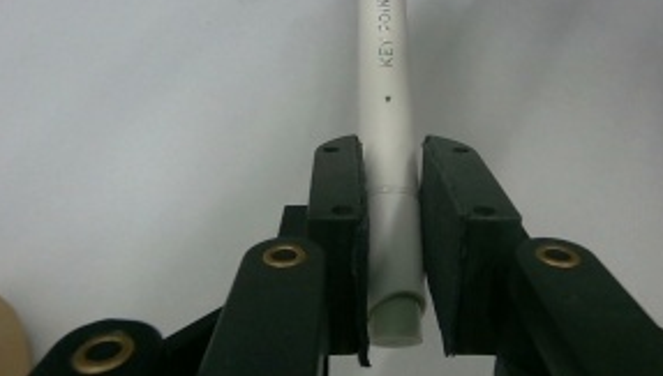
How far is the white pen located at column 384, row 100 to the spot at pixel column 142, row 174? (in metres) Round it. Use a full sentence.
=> The segment joining the white pen located at column 384, row 100 and the spot at pixel column 142, row 174 has a length of 0.10 m.
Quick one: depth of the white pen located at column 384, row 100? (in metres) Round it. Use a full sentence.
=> In this image, the depth of the white pen located at column 384, row 100 is roughly 0.10 m.
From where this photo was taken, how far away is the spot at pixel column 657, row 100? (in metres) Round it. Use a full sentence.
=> The spot at pixel column 657, row 100 is at a depth of 0.17 m.
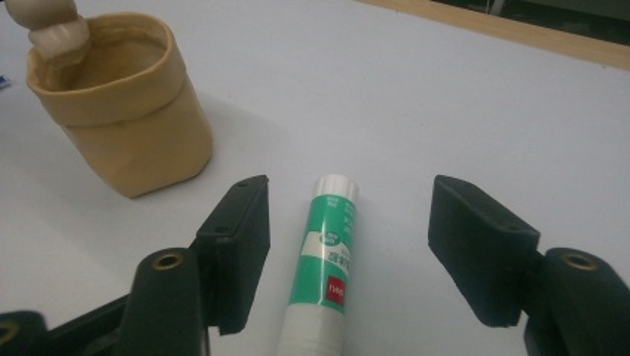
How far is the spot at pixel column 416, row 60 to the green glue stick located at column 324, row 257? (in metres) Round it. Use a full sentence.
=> The segment joining the spot at pixel column 416, row 60 and the green glue stick located at column 324, row 257 has a length of 0.22 m.
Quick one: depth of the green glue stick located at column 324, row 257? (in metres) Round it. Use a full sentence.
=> In this image, the depth of the green glue stick located at column 324, row 257 is roughly 0.14 m.
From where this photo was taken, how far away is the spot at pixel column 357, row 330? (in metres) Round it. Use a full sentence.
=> The spot at pixel column 357, row 330 is at a depth of 0.15 m.
